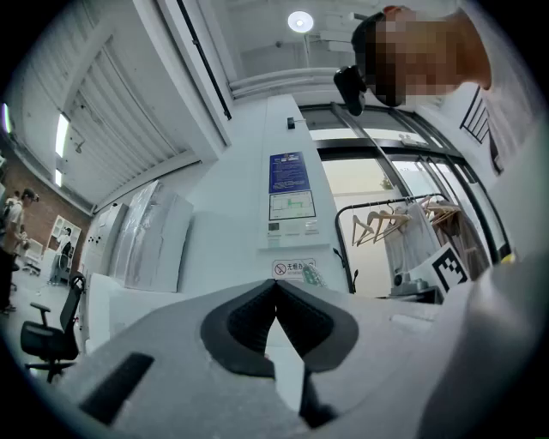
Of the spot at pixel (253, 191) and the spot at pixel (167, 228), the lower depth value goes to the spot at pixel (167, 228).
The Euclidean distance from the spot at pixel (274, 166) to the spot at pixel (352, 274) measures 98.3 cm.
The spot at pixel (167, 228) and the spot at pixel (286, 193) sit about 84.2 cm from each other.
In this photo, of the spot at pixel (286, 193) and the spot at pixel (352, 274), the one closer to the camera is the spot at pixel (352, 274).
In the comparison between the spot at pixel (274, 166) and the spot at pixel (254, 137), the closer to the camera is the spot at pixel (274, 166).
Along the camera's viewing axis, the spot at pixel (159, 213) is 65.6 cm out.
